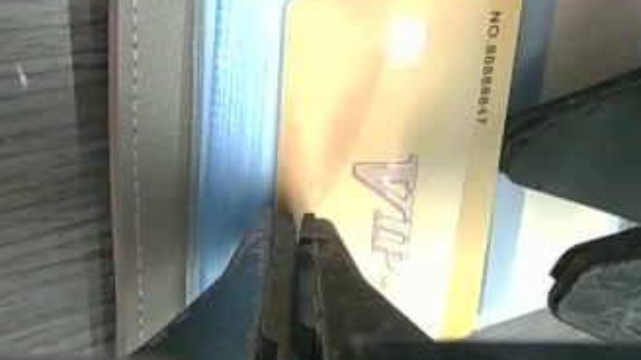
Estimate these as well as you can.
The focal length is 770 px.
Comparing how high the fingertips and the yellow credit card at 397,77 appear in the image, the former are lower.
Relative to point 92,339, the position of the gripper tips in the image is higher.
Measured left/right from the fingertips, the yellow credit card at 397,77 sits 0.02 meters to the right.
